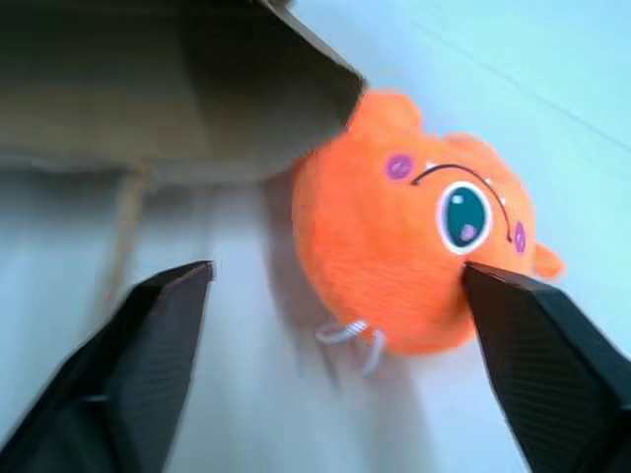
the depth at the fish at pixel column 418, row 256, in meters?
around 0.105 m

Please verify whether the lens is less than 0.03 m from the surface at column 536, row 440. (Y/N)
N

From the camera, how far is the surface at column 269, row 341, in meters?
around 0.131 m

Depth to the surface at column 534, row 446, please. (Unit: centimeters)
around 7.1 cm

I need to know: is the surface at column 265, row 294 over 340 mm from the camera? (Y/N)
N

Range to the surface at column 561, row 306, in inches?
around 2.7 in

